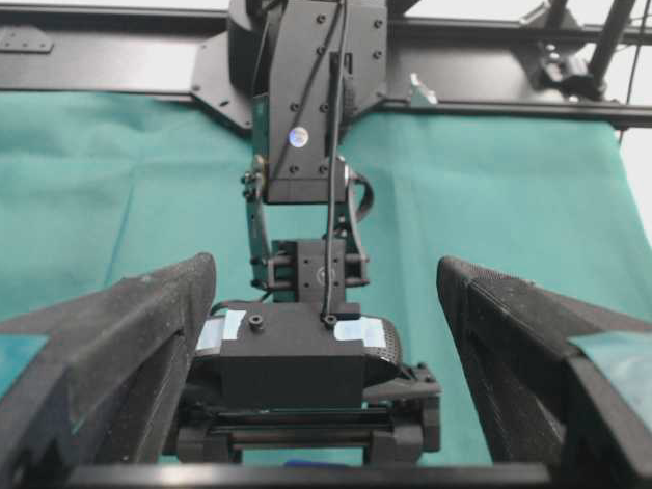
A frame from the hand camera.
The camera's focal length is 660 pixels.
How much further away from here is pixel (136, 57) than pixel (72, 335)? I'd say 624 millimetres.
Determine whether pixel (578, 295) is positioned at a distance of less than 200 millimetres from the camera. nope
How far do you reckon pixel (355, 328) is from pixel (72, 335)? It comes to 168 millimetres.
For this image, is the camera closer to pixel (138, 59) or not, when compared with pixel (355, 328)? nope
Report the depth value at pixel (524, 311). Its depth is about 117 millimetres.
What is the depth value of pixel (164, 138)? The camera is 631 millimetres from pixel (164, 138).
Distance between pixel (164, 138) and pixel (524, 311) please Approximately 560 millimetres.
